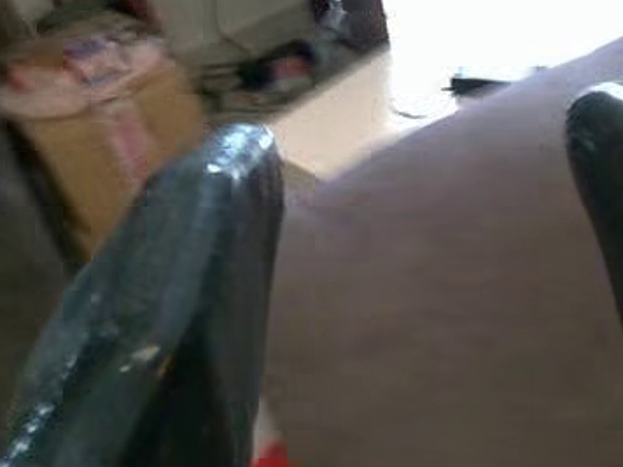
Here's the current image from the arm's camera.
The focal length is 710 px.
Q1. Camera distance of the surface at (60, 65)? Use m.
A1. It's 1.089 metres away.

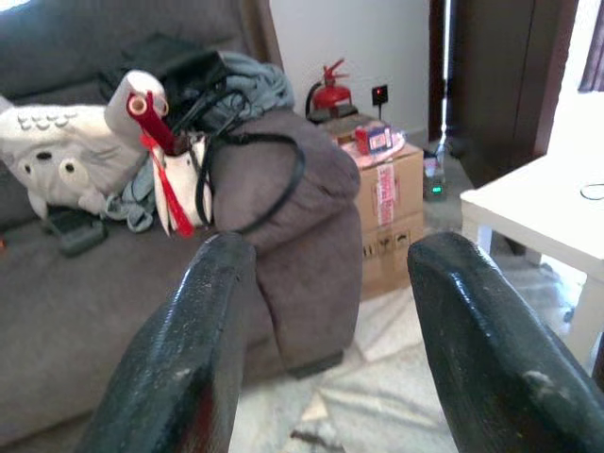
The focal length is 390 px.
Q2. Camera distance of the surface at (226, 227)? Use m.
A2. It's 0.666 metres away.

